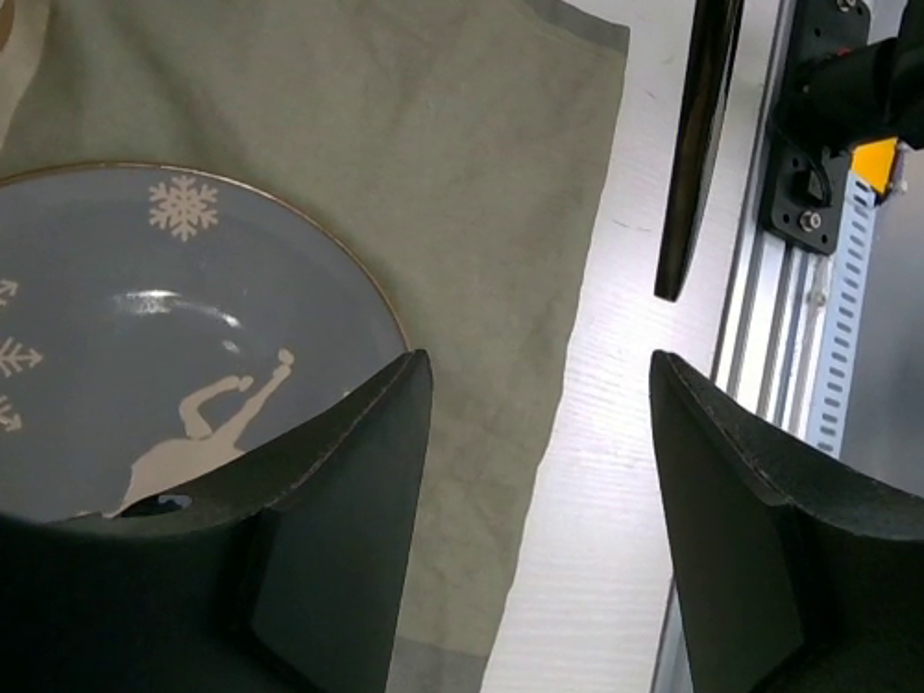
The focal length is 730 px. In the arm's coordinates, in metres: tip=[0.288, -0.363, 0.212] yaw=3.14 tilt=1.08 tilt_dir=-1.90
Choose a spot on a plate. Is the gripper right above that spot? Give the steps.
Plate: pixel (154, 318)
Going straight down, the gripper lands at: (318, 363)
Gap right in the picture ≈ -0.063 m
Gap up in the picture ≈ 0.017 m
Picture right, in the arm's axes = (cos(yaw), sin(yaw)) = (cos(3.14), sin(3.14)) = (-1.000, 0.002)
Picture up, in the arm's axes = (-sin(yaw), cos(yaw)) = (-0.002, -1.000)
Move = gap right × picture right + gap up × picture up = -0.063 × (-1.000, 0.002) + 0.017 × (-0.002, -1.000) = (0.063, -0.017) m
Goal = tip + move = (0.288, -0.363) + (0.063, -0.017) = (0.351, -0.380) m
Length of the move = √(0.063² + (-0.017)²) = 0.065 m
Lined up (within 0.02 m)? 0.065 ≥ 0.02, so no
